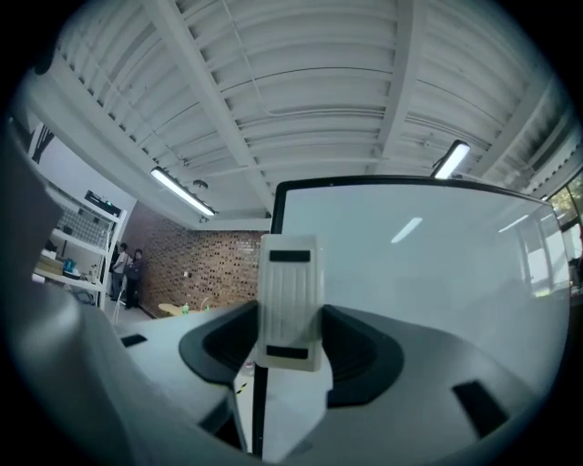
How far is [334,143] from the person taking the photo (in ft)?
4.365

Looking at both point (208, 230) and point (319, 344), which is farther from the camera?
point (208, 230)

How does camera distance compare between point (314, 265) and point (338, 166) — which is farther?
point (338, 166)

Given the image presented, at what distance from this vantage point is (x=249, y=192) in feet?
7.535

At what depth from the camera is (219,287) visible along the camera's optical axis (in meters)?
2.365

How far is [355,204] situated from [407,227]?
8.6 centimetres

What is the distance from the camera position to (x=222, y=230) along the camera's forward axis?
2.852 meters

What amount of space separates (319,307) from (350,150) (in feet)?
5.752

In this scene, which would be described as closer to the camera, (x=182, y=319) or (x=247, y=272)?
(x=182, y=319)

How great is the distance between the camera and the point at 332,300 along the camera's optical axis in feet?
0.512

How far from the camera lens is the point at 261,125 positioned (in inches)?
47.03

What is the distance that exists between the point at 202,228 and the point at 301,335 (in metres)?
3.561

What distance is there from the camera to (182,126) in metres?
1.095

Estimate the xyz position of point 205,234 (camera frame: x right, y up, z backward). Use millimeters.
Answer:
(-1972, -103, -2919)

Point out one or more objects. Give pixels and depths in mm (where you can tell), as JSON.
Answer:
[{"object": "whiteboard", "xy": [428, 265]}, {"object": "eraser", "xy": [290, 299], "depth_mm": 95}]

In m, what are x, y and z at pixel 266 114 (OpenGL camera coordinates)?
(-0.226, 1.118, -1.085)

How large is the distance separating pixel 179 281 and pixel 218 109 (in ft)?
11.143

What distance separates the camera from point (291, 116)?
110.3 cm
